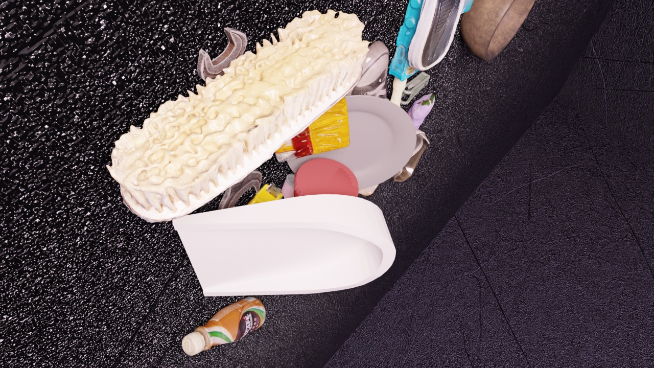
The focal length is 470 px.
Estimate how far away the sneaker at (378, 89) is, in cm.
67.6
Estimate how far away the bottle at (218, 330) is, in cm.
79.0
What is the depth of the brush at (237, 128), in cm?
42.0
